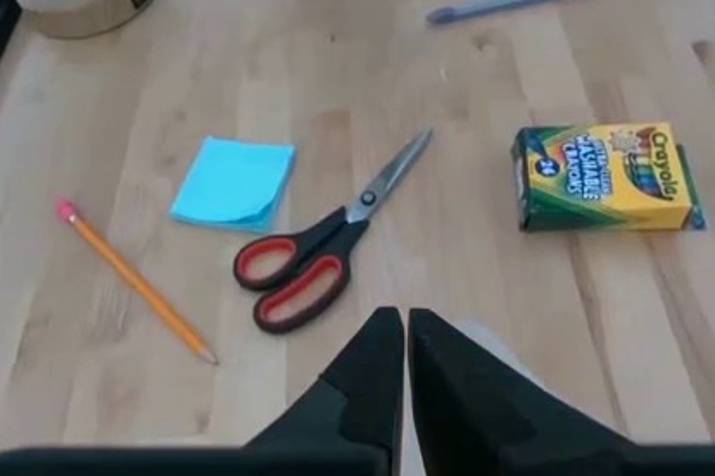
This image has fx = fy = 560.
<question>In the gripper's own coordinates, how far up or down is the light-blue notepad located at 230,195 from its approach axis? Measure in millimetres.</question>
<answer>Shift 57 millimetres down.</answer>
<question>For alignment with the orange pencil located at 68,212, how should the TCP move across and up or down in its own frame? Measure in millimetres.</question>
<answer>Shift 230 millimetres left and 72 millimetres down.</answer>
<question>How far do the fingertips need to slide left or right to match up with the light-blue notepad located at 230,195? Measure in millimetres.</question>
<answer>From here, 104 millimetres left.</answer>
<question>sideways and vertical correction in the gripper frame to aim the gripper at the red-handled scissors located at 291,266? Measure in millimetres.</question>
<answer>Move 54 millimetres left and 91 millimetres down.</answer>
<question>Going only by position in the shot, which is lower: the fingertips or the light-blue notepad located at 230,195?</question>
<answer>In the shot, the fingertips appear lower than the light-blue notepad located at 230,195.</answer>
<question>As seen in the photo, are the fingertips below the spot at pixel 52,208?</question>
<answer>Yes.</answer>
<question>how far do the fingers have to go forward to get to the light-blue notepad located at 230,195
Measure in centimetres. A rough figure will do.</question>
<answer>Approx. 31 centimetres.</answer>
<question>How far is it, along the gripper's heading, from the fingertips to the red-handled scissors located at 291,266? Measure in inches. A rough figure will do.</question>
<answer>10 inches in the pointing direction.</answer>
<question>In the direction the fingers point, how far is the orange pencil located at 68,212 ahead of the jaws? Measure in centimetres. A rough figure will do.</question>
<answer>The orange pencil located at 68,212: 31 centimetres.</answer>
